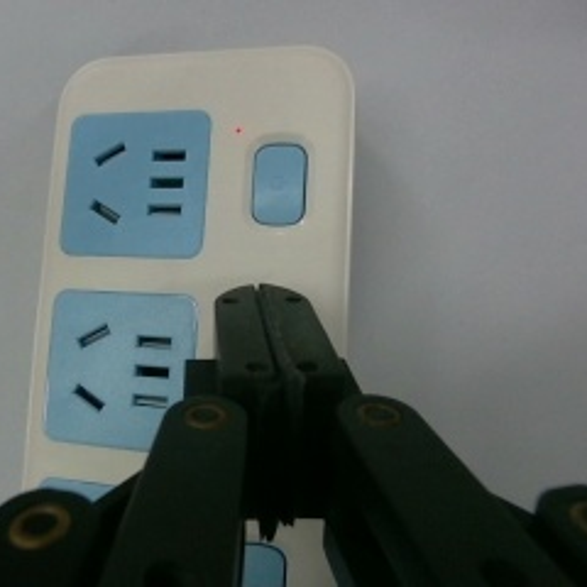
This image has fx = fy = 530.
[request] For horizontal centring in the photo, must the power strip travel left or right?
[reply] Right.
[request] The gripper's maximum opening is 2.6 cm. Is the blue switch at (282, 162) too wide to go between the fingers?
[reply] No.
